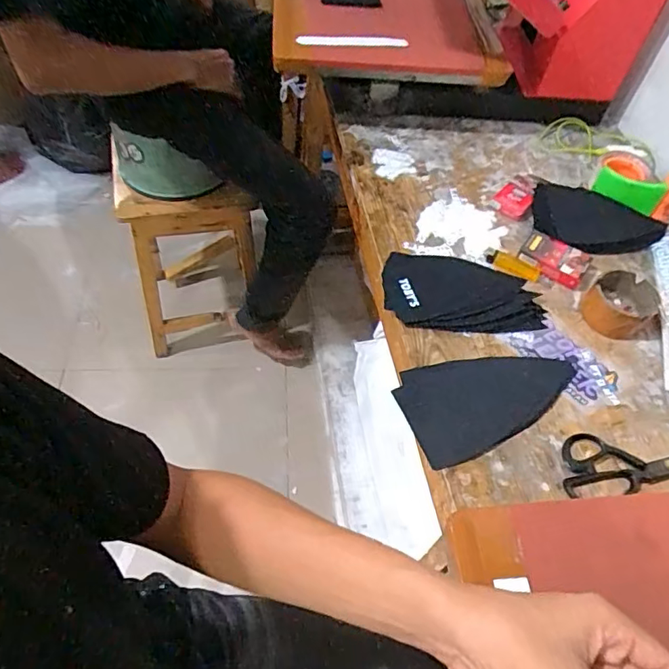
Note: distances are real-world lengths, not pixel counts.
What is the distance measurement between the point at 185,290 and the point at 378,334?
2.217 feet

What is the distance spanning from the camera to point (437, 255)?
772 millimetres

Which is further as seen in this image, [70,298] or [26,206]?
[26,206]

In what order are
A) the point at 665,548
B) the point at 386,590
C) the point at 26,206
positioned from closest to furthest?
the point at 386,590, the point at 665,548, the point at 26,206

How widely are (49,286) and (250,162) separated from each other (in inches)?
37.95

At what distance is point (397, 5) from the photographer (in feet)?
3.47

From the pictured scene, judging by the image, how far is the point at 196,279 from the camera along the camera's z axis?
5.469ft

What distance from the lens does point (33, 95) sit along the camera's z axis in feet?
5.92

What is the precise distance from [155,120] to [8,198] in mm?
1238

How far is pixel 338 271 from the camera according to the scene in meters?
1.65

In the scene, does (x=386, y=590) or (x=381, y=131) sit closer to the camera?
(x=386, y=590)

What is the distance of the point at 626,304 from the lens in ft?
2.37

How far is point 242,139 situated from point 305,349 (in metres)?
0.59

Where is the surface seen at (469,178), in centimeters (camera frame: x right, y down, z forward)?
(22.1, -25.5, 87.5)

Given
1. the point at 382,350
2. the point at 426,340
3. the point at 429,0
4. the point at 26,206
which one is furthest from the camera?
the point at 26,206

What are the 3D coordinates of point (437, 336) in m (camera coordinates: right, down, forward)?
(0.132, 0.002, 0.688)

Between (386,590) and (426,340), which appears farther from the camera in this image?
(426,340)

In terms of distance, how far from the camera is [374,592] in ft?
1.13

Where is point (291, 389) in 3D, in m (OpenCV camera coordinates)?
(-0.118, 0.151, 1.468)

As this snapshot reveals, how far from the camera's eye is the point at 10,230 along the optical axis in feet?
6.22

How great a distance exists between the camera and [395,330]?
687 millimetres

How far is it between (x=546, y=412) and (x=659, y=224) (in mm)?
407

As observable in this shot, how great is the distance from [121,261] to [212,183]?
2.346 ft
